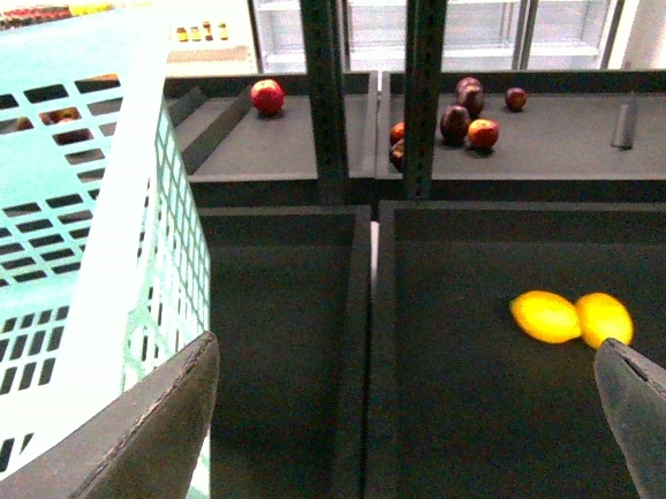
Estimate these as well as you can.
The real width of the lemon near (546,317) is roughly 0.080 metres.
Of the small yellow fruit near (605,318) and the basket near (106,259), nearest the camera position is the basket.
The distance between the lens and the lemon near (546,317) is 0.600 metres.
